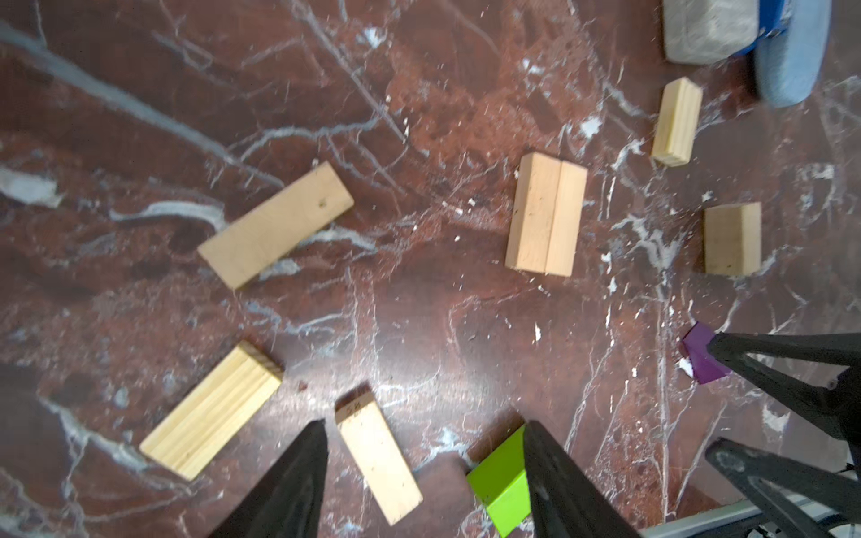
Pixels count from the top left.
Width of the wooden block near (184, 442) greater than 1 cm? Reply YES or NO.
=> YES
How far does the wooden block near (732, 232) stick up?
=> 2.9 cm
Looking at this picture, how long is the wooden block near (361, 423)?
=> 7.9 cm
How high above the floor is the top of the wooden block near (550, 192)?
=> 1.6 cm
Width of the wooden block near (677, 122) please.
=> 3.4 cm
